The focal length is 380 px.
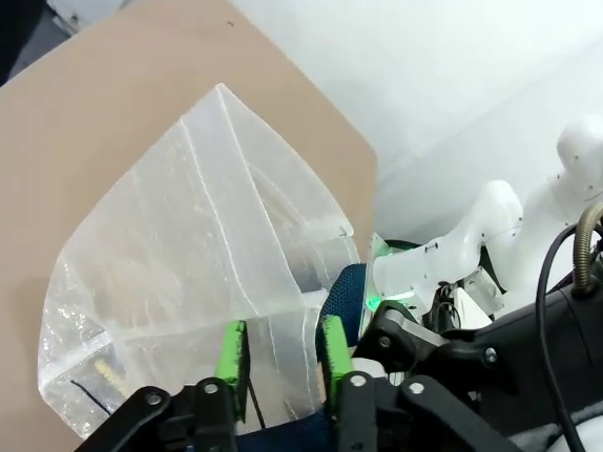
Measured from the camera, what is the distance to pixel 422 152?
1.550m

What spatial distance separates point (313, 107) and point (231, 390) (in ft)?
2.376

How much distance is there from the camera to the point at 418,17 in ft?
3.624

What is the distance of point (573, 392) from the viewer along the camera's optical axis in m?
0.096

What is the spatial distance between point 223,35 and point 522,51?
3.669 feet

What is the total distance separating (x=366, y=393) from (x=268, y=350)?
58 mm

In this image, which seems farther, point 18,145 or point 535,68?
point 535,68

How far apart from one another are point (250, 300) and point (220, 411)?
6.2cm

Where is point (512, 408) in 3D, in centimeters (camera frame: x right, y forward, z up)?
(7.6, 11.1, -6.5)

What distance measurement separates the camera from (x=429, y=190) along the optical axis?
171.8cm

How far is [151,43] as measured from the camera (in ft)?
1.621

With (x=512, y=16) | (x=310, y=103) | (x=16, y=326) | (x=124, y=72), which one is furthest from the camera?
(x=512, y=16)

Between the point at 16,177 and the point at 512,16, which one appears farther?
the point at 512,16

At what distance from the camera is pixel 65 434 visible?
246 millimetres

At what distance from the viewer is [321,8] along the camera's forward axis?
1136 mm

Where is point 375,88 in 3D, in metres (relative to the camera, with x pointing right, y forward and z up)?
(0.276, 1.342, 0.513)

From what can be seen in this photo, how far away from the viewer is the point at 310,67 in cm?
130.6

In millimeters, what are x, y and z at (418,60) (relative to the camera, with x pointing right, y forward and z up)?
(417, 1226, 591)

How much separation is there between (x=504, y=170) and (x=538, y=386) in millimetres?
1683

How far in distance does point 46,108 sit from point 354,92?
1.193m

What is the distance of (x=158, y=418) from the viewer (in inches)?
3.40

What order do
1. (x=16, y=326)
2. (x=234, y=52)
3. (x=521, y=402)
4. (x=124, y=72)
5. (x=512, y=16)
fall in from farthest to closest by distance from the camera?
(x=512, y=16) > (x=234, y=52) > (x=124, y=72) > (x=16, y=326) > (x=521, y=402)
